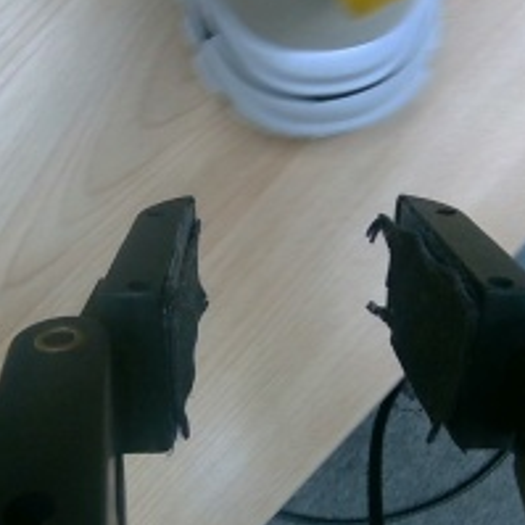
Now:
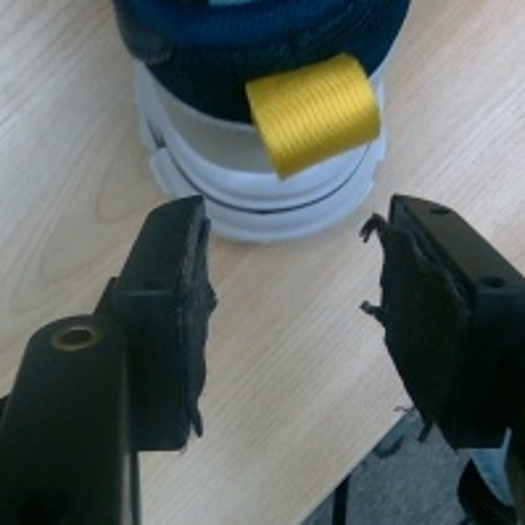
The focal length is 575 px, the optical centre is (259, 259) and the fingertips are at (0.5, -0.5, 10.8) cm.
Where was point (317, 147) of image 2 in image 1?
out of view
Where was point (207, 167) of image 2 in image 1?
[258, 52]
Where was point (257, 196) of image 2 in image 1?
[312, 79]
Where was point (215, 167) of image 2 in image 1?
[268, 50]
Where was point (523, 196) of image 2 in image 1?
out of view
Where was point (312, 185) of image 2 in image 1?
[372, 64]
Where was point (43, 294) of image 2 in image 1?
[91, 203]
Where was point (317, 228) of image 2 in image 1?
[373, 119]
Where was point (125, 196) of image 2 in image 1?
[169, 100]
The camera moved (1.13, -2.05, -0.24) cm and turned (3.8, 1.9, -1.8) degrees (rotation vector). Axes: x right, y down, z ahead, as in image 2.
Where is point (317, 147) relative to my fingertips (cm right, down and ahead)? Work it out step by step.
In image 1: out of view, so can't triangulate
Estimated depth ≈ 10.9 cm
Right of the camera = (x - centre x) * depth / focal length = (317 - 259) * 10.9 / 575 = 1.1 cm
Down from the camera = (y - centre y) * depth / focal length = (147 - 259) * 10.9 / 575 = -2.1 cm
From the fingertips = (right, down, depth) - fingertips = (1.1, -2.1, 10.9) - (0.5, -0.5, 10.8) = (0.6, -1.6, 0.1) cm
Is that point where the fingertips would close? maybe
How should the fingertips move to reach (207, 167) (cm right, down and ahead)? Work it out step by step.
In image 1: (258, 52)
Lens distortion: small
Without the rotation = (258, 52) rotated by (-3.8, -1.9, 1.8) degrees = (245, 94)
Disparity in y = 94 - 167 = -73 px
Pixels from centre = 94 - 259 = -165 px
Depth = (focal length * move down - pixels from centre * move ahead) / disparity = (575 * (-2.05) - (-165) * (-0.24)) / (-73) = (-1178.75 - 39.6) / (-73) = -1218.35 / (-73) = 16.7 cm
Right of the camera = (x - centre x) * depth / focal length = (207 - 259) * 16.7 / 575 = -1.5 cm
Down from the camera = (y - centre y) * depth / focal length = (167 - 259) * 16.7 / 575 = -2.7 cm
From the fingertips = (right, down, depth) - fingertips = (-1.5, -2.7, 16.7) - (0.5, -0.5, 10.8) = (-2.0, -2.2, 5.9) cm
Is that point where the fingertips would close? no
